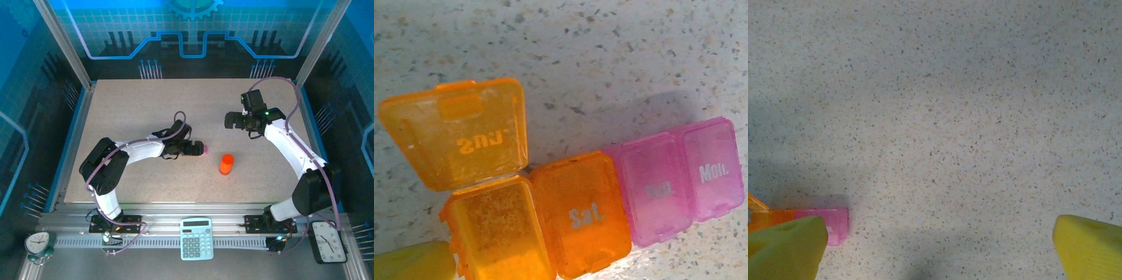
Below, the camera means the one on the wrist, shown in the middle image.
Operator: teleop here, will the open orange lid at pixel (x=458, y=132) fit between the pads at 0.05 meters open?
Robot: yes
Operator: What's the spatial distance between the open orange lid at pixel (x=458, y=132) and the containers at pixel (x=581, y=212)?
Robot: Approximately 0.048 meters.
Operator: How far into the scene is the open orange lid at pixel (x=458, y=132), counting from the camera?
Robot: 0.075 meters, roughly.
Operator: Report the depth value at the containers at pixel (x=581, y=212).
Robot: Around 0.103 meters.
